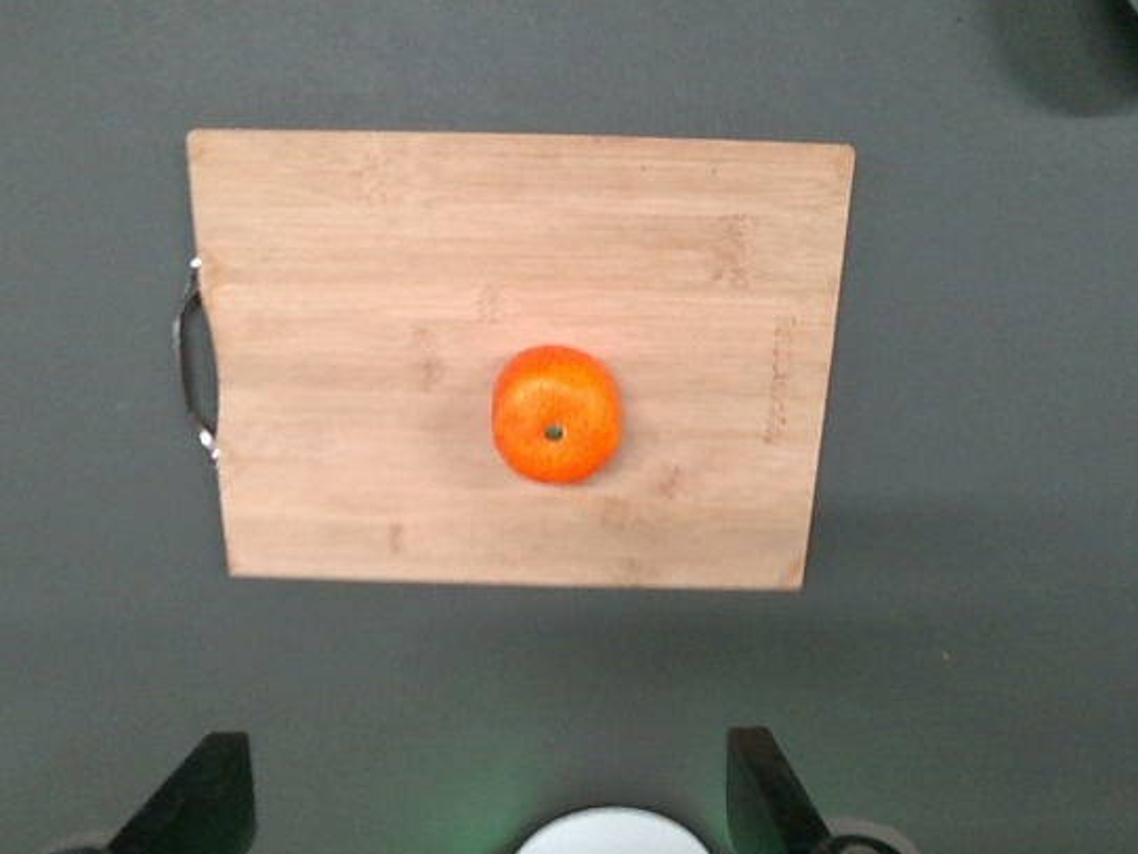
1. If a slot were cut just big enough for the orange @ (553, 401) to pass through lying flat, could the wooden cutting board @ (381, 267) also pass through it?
no
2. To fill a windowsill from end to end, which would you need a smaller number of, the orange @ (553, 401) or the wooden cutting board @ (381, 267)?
the wooden cutting board
